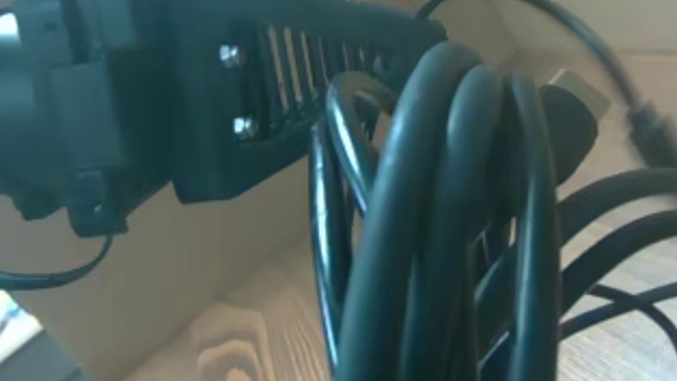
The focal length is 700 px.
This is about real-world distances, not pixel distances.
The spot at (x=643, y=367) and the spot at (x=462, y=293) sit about 0.437 meters from each other.
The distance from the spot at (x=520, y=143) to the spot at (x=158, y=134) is 0.132 meters.
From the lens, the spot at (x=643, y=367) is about 0.458 meters away.
